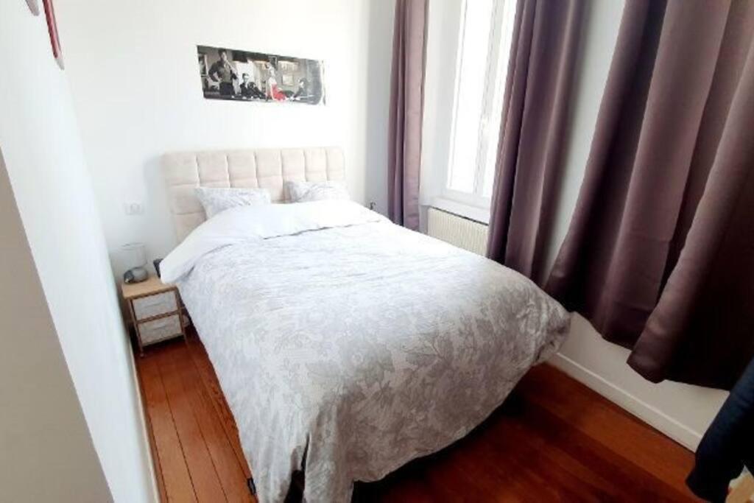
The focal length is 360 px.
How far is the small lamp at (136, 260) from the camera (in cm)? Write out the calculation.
Edge pixels: (135, 242), (135, 283)
True span: about 26.6 cm
Span in pixels = 283 - 242 = 41 px
Depth = focal length * true span / span in pixels = 360 * 26.6 / 41 = 233.6 cm
